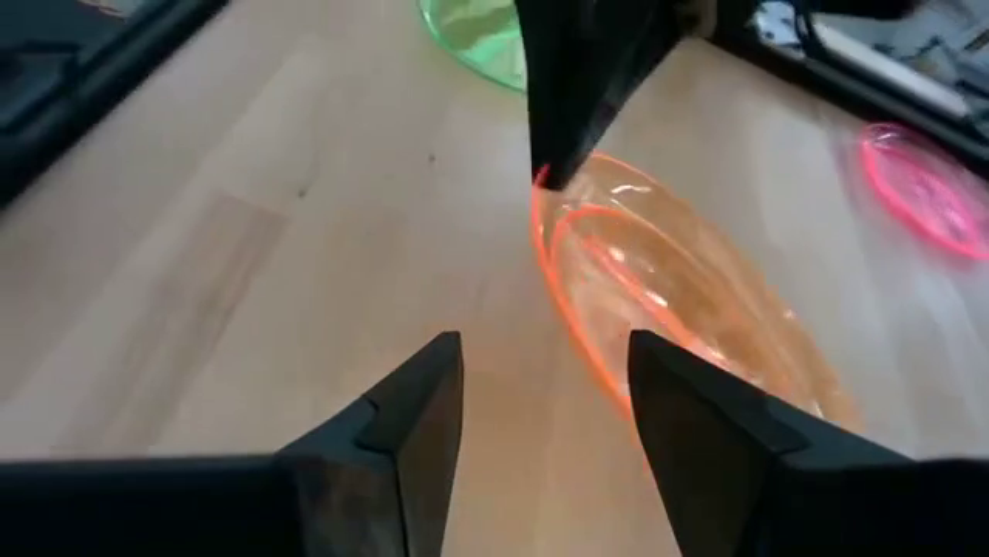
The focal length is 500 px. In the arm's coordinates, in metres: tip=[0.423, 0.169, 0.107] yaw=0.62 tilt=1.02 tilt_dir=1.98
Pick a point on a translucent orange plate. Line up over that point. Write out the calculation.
Translucent orange plate: pixel (643, 269)
Where the gripper would land: (435, 484)
Gap right in the image ≈ 0.116 m
Gap up in the image ≈ 0.130 m
Image right, in the arm's axes = (cos(yaw), sin(yaw)) = (cos(0.62), sin(0.62)) = (0.814, 0.581)
Image up, in the arm's axes = (-sin(yaw), cos(yaw)) = (-0.581, 0.814)
Move = gap right × image right + gap up × image up = 0.116 × (0.814, 0.581) + 0.130 × (-0.581, 0.814) = (0.019, 0.173) m
New position = tip + move = (0.423, 0.169) + (0.019, 0.173) = (0.442, 0.342) m
Distance to move = √(0.019² + 0.173²) = 0.174 m
Lined up before moving (within 0.02 m)? 0.174 ≥ 0.02, so no
